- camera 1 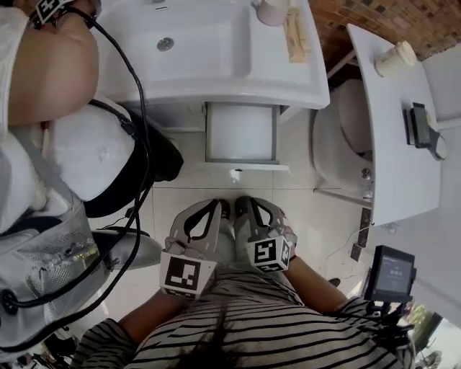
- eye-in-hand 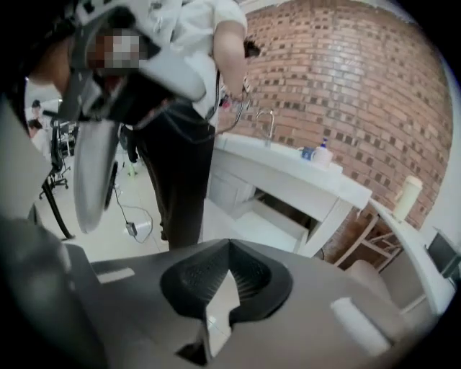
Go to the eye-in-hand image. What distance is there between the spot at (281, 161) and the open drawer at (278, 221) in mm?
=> Approx. 229 millimeters
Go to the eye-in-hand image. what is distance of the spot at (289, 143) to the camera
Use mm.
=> Approx. 676 millimeters
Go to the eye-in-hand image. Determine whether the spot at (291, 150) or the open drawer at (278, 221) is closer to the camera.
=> The open drawer at (278, 221)
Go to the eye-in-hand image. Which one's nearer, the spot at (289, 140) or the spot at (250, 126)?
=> The spot at (289, 140)
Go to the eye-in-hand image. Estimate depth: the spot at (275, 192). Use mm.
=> Approx. 341 millimeters
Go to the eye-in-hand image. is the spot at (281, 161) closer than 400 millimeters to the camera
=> Yes
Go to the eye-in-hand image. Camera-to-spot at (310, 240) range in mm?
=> Approx. 285 millimeters
